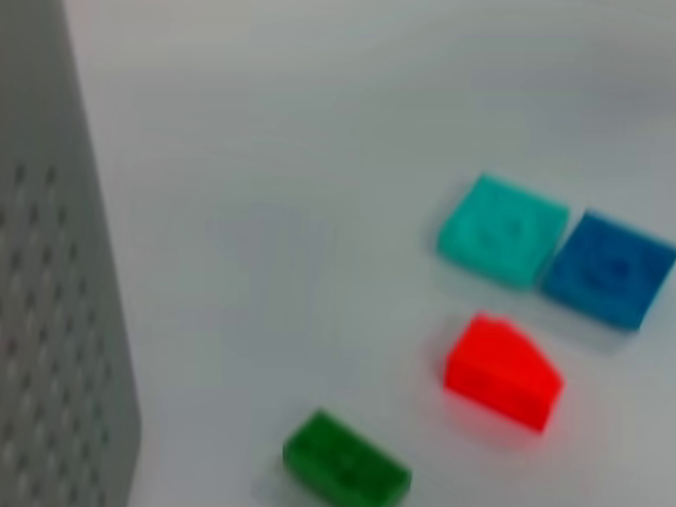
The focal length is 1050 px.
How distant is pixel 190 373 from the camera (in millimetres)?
299

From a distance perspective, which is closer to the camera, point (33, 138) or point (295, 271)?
point (33, 138)

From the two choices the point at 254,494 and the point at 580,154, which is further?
the point at 580,154

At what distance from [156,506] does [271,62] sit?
0.609ft

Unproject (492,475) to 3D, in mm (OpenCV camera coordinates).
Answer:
(41, 60, 279)

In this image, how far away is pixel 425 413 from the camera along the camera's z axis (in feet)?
0.96

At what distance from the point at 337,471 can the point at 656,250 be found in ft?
0.40

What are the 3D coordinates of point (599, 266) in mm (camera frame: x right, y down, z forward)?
(78, 4, 313)

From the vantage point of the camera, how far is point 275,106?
37.8cm

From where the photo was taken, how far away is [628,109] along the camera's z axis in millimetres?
380

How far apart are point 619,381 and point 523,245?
50 mm

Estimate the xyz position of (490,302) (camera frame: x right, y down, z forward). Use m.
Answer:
(0.047, 0.015, 0.319)

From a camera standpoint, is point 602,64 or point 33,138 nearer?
point 33,138

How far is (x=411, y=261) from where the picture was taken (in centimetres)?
33.0

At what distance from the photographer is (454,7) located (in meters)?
0.42

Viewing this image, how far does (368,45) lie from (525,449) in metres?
0.18

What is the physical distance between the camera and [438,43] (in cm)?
40.4

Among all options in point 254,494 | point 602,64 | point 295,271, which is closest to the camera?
point 254,494

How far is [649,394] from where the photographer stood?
0.976 ft

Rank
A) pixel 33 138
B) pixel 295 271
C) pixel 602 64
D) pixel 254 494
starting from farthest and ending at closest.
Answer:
pixel 602 64
pixel 295 271
pixel 254 494
pixel 33 138

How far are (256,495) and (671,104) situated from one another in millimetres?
214

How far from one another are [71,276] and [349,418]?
0.378ft

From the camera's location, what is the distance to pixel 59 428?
7.71 inches
